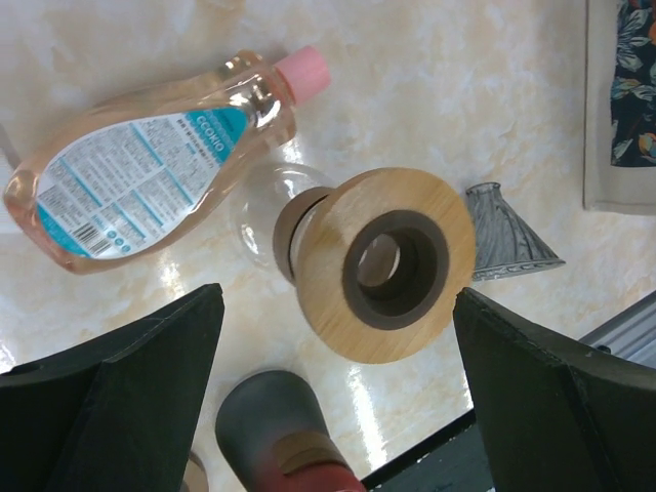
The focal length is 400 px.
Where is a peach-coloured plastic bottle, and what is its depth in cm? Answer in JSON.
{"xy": [141, 166], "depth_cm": 22.2}
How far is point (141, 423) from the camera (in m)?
0.090
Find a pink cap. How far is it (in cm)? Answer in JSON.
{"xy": [303, 69], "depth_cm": 26.0}
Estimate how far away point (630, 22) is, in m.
0.392
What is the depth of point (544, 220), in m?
0.455
